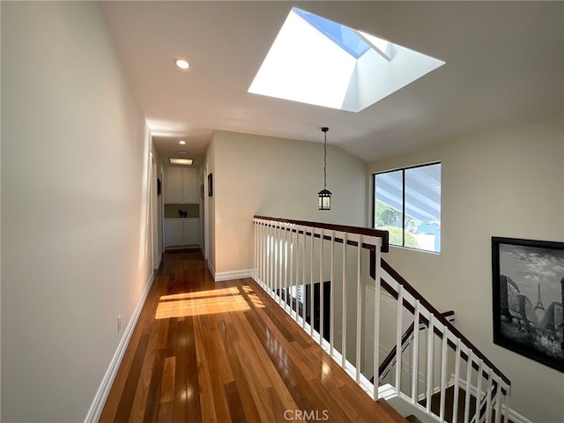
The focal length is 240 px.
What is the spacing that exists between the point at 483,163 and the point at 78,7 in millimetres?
4284

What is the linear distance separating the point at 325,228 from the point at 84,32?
1865mm

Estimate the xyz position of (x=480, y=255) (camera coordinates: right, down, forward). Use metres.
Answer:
(2.72, 0.60, 3.24)

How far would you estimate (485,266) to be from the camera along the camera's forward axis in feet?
10.5

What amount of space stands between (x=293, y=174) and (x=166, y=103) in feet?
7.61

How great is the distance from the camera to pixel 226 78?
2287 millimetres

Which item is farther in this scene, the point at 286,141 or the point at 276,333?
the point at 286,141

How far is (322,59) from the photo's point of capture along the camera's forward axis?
289 centimetres

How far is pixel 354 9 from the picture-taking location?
151 cm

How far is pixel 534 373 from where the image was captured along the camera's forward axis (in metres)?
2.77

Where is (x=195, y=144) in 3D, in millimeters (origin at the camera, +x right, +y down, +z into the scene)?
(-1701, -1304, 4645)

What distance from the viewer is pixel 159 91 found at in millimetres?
2512

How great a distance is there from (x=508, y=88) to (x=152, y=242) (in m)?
5.01

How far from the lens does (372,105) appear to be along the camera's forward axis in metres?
2.89

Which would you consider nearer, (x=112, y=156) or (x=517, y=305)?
(x=112, y=156)

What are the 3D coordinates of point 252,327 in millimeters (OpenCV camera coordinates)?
(-285, 1119, 2289)

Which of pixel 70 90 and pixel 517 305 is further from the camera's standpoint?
pixel 517 305

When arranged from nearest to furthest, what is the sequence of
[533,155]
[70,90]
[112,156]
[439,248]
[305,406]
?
[70,90] < [305,406] < [112,156] < [533,155] < [439,248]

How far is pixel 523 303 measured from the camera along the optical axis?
2836 millimetres

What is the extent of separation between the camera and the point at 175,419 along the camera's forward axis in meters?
1.32

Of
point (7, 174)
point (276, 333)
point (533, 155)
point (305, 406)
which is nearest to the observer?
point (7, 174)

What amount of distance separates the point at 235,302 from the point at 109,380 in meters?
1.45

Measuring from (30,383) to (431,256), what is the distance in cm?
454
